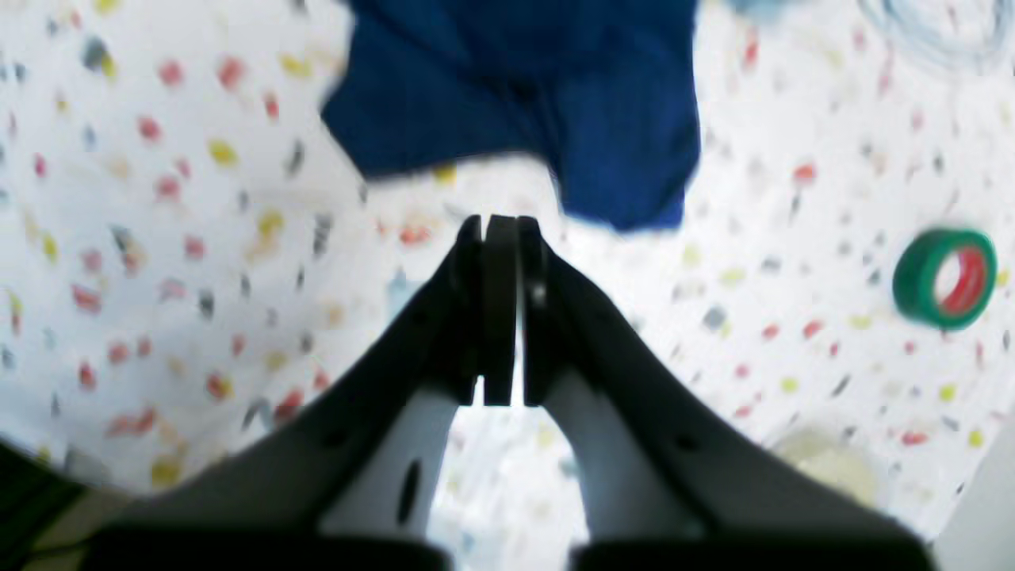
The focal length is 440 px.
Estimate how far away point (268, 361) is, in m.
0.21
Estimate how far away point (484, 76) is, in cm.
18.8
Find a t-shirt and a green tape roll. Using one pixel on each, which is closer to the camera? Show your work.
T-shirt: at (538, 87), depth ≈ 19.1 cm
Green tape roll: at (944, 277), depth ≈ 23.3 cm
Depths: 19.1 < 23.3
Answer: t-shirt
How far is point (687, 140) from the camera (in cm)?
20.1
